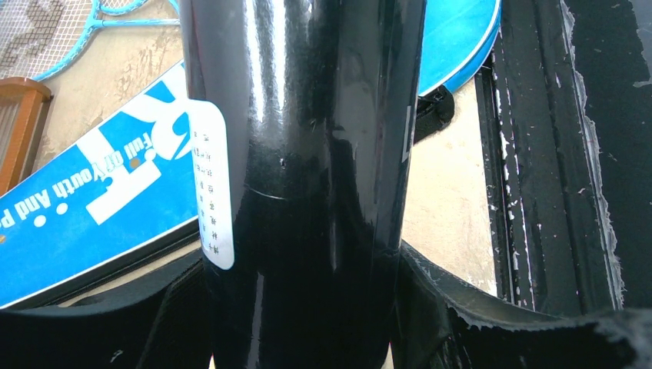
<question>Next: point [625, 262] or the tube at [307, 138], which is closer to the camera? Answer in a sentence.</question>
<answer>Looking at point [625, 262] and the tube at [307, 138], what sits nearer the lens is the tube at [307, 138].</answer>
<question>camera to point [379, 104] distance pls
Answer in a sentence.</question>
<answer>The distance from the camera to point [379, 104] is 7.3 centimetres.</answer>
<question>Between point [509, 60] and point [377, 286], what's closest to the camera? Answer in a sentence.</question>
<answer>Depth-wise, of point [509, 60] and point [377, 286], the nearer is point [377, 286].</answer>
<question>camera to point [554, 124] distance pls
Answer in a sentence.</question>
<answer>Measured from the camera, point [554, 124] is 27.0 centimetres away.</answer>
<question>What depth would a depth sensor at the camera report for point [584, 90]? Answer in a sentence.</question>
<answer>Point [584, 90] appears at a camera distance of 26.7 centimetres.</answer>
<question>Distance of point [520, 186] from the lens? Answer in a sentence.</question>
<answer>Point [520, 186] is at a depth of 26.4 centimetres.</answer>
